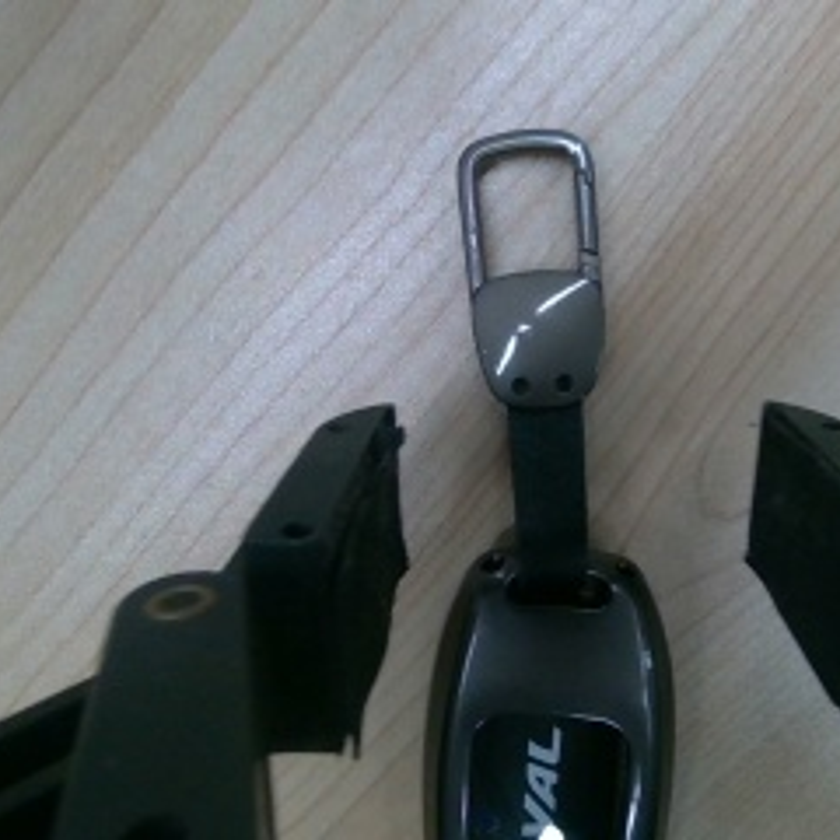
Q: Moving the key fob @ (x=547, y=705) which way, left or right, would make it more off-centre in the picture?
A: right
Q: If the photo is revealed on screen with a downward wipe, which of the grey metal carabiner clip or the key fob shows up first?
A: the grey metal carabiner clip
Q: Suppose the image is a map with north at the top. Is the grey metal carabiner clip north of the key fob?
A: yes
